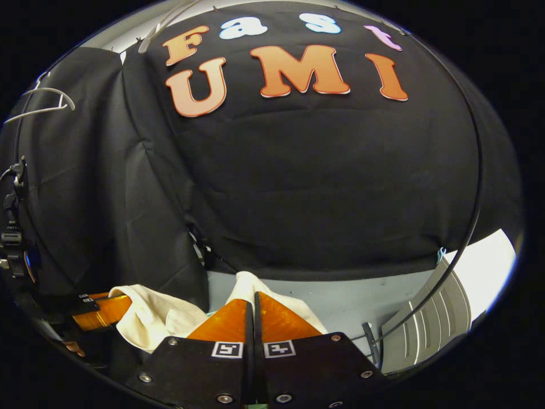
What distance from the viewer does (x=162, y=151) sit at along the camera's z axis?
82.8cm

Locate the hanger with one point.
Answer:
[40, 102]

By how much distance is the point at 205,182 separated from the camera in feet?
2.858

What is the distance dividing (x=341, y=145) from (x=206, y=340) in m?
0.805

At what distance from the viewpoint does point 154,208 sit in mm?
799

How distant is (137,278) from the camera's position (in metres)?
0.649

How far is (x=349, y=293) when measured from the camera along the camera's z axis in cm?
89.3

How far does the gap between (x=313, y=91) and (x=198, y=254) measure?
1.188 m

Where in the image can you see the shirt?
(151,315)

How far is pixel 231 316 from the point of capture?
0.308 feet

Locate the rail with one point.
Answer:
[480, 170]

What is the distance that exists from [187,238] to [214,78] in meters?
0.977

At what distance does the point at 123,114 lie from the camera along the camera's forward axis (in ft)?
2.055

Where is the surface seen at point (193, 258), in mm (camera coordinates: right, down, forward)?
(-454, 360, 942)

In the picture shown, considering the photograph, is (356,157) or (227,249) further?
(227,249)

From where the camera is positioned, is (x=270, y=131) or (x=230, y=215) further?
(x=230, y=215)

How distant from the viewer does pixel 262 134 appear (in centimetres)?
72.7

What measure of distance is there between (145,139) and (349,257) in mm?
1364

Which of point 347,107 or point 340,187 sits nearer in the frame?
point 347,107

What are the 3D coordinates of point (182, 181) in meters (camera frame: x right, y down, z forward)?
(-0.502, -0.151, 0.927)
